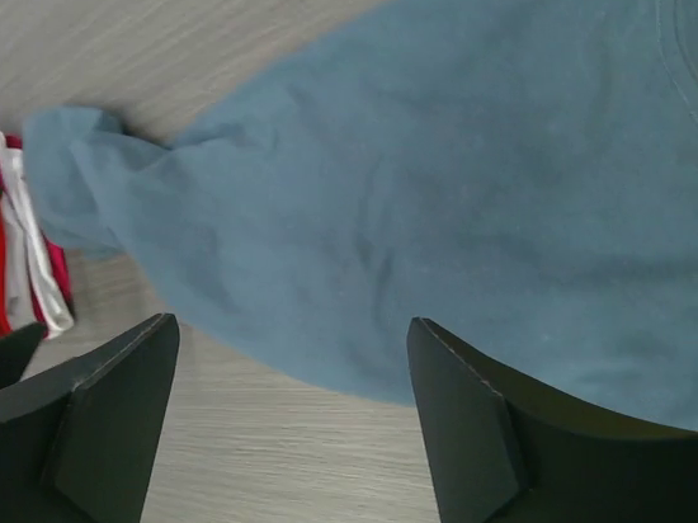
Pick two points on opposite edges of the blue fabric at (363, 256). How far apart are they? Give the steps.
Physical size ~ 23.7 cm
Edges: (363, 17), (363, 395)
Size in pixels = 395 - 17 = 378 px
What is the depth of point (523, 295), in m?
0.266
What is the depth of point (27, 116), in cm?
52.2
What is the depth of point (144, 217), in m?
0.400
